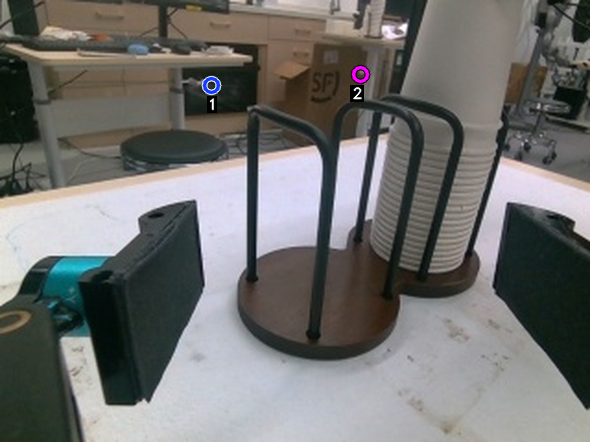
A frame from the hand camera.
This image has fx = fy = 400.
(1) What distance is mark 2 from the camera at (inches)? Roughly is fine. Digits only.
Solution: 99
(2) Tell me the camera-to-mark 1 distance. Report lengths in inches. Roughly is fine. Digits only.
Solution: 107
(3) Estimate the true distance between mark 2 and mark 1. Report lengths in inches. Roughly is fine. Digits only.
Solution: 39
